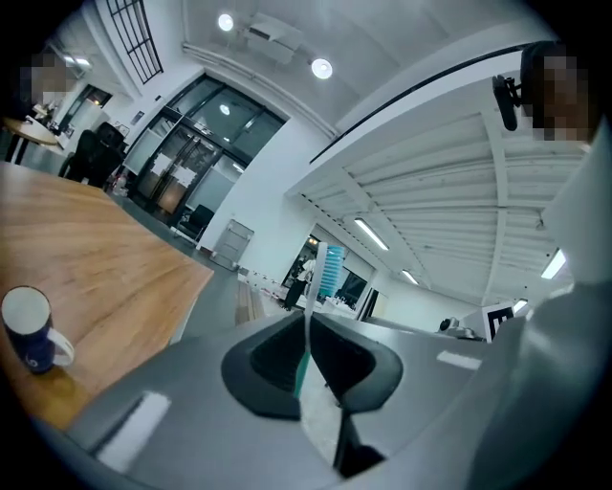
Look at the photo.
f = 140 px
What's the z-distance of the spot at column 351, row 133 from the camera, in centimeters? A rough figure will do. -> Roughly 151 centimeters.
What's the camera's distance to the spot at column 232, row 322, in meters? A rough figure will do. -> Roughly 1.54 meters.
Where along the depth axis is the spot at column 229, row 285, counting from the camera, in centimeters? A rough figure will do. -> Roughly 249 centimeters.
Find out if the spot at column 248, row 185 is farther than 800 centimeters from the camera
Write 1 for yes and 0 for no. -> 0
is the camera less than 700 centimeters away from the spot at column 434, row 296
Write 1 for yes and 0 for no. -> 1
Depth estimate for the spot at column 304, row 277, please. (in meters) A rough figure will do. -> Roughly 3.71 meters.
